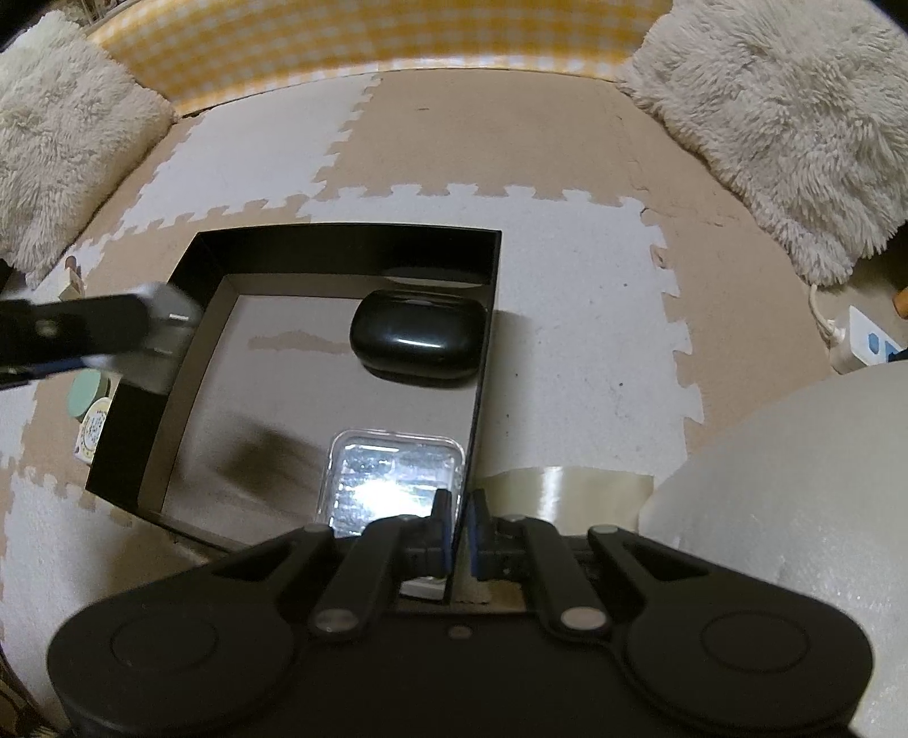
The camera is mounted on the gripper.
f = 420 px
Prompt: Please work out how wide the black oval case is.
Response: The black oval case: about 53 mm.

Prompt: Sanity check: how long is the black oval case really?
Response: Around 76 mm long.

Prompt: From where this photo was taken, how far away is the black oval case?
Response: About 225 mm from the camera.

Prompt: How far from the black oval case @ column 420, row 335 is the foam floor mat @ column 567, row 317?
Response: Looks like 98 mm.

